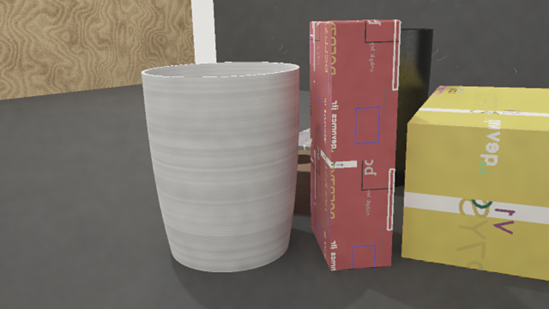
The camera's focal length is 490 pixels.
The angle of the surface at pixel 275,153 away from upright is 2°.
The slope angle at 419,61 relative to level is 89°.
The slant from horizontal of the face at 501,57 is 90°.
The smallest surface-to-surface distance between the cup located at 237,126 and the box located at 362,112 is 0.9 cm.
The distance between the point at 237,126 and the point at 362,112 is 6.0 cm.
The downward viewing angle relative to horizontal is 15°.
